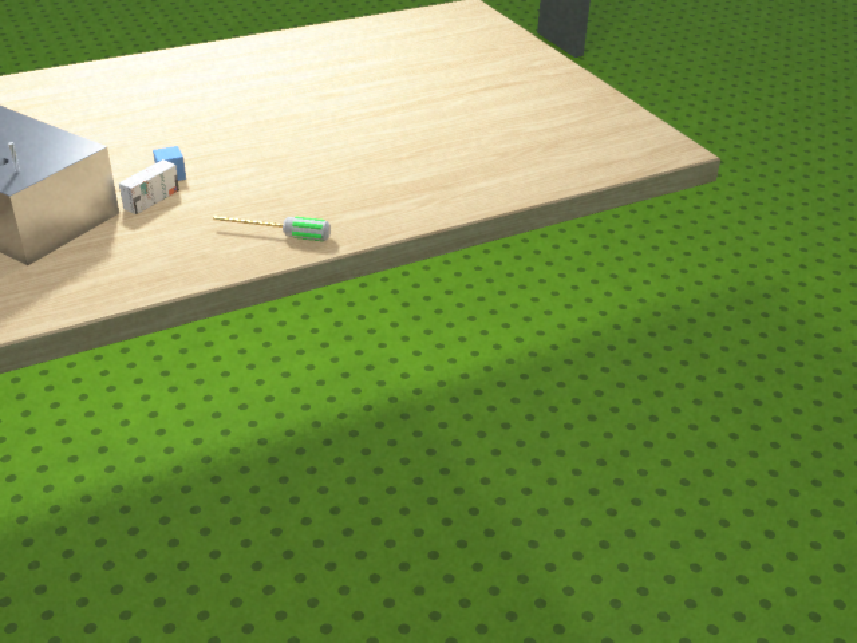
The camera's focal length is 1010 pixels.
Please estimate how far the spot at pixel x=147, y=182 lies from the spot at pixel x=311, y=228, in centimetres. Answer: ~17.4 cm
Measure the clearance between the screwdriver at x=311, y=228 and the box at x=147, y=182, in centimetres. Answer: ~7.5 cm
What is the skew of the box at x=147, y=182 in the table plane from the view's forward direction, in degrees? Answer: ~33 deg
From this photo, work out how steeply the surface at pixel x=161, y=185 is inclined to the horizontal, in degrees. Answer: ~90 deg
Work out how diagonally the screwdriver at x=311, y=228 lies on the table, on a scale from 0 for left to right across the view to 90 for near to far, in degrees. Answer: ~10 deg
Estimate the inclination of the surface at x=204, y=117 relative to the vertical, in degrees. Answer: ~90 deg
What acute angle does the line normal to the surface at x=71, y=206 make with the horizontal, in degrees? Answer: ~0 deg
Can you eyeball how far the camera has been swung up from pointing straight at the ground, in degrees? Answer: ~53 deg
